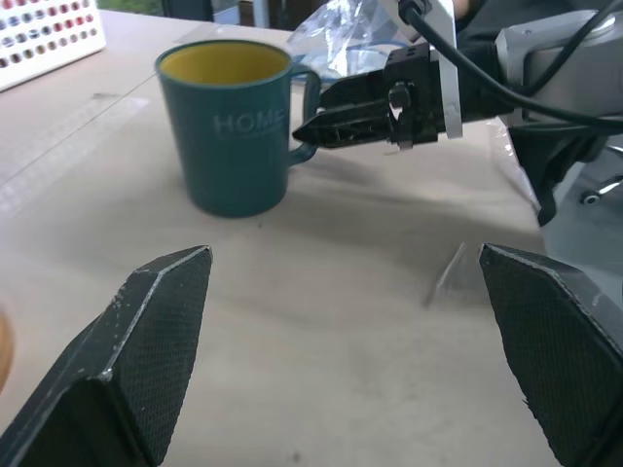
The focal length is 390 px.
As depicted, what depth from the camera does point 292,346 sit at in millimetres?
188

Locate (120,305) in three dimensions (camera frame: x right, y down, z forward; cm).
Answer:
(-3.3, 1.2, 6.6)

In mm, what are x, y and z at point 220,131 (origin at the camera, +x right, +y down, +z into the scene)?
(-53, -61, 223)

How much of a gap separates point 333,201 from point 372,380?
0.427 ft

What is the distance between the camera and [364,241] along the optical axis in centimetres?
24.1

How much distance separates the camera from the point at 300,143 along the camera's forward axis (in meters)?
0.309

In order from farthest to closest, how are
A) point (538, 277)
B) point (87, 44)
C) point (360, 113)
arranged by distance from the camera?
point (87, 44) > point (360, 113) > point (538, 277)

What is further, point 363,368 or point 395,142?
point 395,142

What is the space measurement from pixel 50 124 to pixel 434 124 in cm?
33.9

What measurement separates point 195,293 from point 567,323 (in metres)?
0.076

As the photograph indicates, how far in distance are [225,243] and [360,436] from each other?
0.134 m

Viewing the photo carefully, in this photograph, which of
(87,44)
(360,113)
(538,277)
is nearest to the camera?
(538,277)

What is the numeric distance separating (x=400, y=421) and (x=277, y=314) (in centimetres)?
7.7

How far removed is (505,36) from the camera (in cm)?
21.5

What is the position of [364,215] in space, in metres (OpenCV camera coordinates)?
(0.035, -0.014, 0.259)

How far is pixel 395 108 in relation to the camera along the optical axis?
233 millimetres

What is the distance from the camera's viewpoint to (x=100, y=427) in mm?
57

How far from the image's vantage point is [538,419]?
0.075 metres

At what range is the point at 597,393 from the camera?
61 mm

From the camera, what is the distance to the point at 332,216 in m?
0.257

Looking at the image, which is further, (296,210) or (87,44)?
(87,44)

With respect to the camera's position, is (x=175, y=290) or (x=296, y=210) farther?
(x=296, y=210)

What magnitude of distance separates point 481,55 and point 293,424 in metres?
0.224
